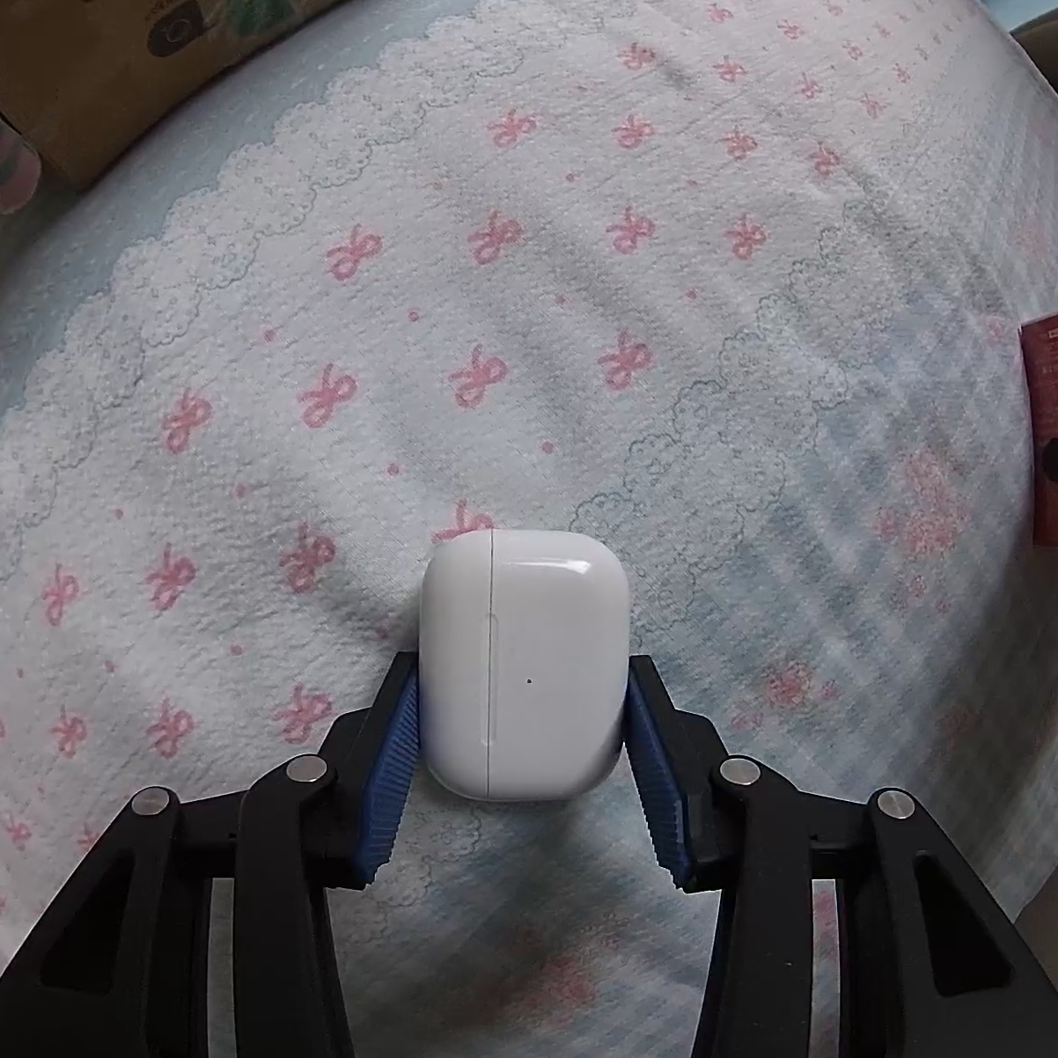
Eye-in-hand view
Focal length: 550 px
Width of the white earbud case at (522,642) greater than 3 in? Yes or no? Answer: No.
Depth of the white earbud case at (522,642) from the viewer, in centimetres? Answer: About 10.4 cm.
